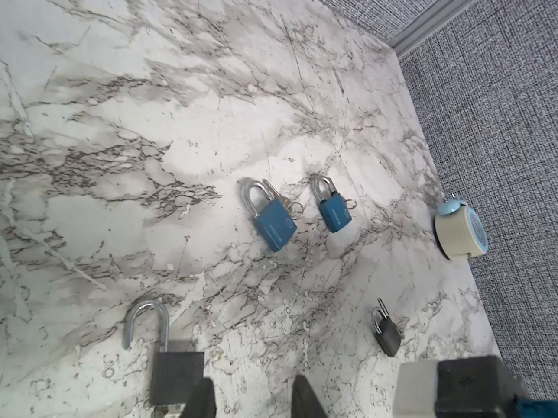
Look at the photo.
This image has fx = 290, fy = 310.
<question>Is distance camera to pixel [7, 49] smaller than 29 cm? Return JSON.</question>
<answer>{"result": true}</answer>
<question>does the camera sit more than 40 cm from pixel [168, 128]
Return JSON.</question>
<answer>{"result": false}</answer>
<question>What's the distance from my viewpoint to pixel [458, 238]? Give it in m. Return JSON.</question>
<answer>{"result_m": 0.513}</answer>
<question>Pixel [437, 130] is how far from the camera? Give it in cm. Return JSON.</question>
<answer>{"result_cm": 71.3}</answer>
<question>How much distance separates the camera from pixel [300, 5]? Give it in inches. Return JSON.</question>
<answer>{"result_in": 18.3}</answer>
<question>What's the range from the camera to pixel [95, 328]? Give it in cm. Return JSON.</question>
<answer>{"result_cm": 15.9}</answer>
